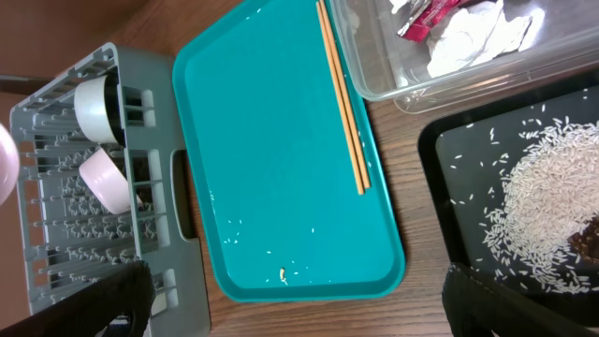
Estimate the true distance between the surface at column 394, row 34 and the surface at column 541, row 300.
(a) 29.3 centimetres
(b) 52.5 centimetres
a
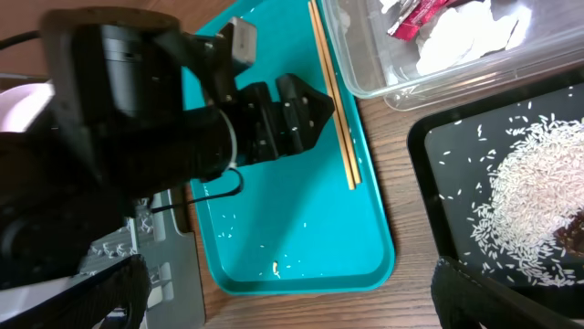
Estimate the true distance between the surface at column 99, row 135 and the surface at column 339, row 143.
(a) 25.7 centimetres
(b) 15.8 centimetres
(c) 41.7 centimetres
a
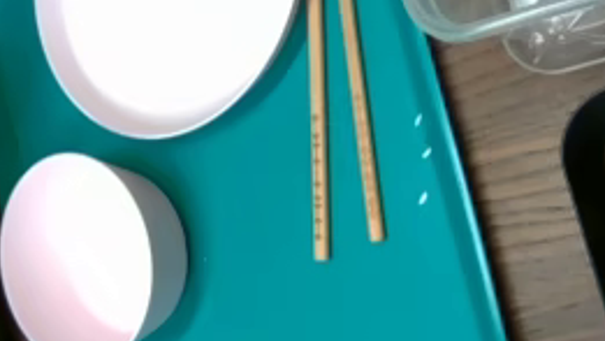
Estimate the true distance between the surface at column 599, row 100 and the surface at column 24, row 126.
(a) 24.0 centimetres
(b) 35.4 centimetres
b
